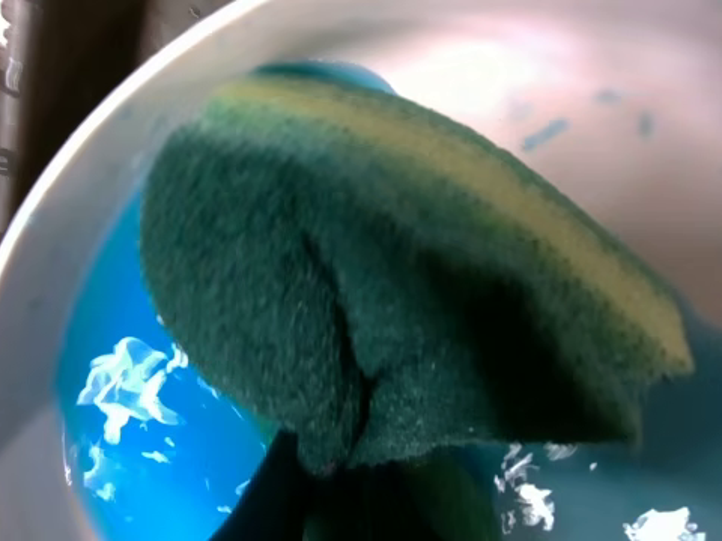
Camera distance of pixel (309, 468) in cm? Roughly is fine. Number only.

8

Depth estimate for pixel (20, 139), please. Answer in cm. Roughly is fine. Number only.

8

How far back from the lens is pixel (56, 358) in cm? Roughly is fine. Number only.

9

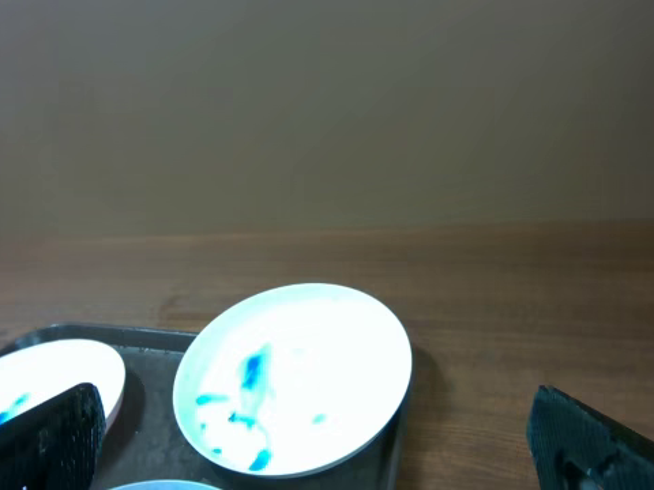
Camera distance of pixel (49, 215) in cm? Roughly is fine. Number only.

73

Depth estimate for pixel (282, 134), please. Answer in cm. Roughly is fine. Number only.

59

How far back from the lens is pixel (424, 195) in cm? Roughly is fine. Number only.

60

